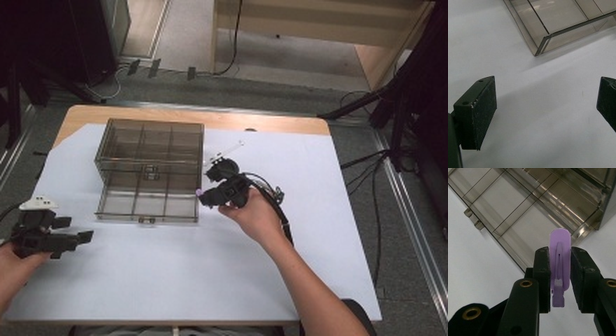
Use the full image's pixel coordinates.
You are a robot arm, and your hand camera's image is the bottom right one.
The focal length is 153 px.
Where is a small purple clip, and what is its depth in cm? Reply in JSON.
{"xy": [559, 260], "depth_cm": 9.2}
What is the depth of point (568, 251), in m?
0.092
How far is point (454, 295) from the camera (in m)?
0.188
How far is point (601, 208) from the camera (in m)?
0.130
